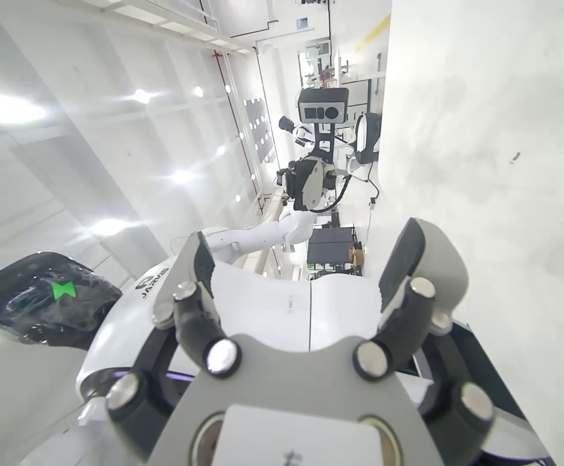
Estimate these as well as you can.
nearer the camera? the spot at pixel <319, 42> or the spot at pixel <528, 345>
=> the spot at pixel <528, 345>
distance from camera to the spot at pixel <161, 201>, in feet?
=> 14.4 ft
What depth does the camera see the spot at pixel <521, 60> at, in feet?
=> 0.5 ft
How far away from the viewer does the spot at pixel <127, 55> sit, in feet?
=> 12.9 ft
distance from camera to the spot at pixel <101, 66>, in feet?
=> 11.6 ft
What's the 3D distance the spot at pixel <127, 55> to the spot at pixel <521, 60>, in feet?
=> 19.9 ft
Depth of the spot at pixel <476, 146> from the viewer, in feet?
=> 0.7 ft
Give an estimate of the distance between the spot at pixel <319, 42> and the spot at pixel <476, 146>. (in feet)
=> 22.0 ft
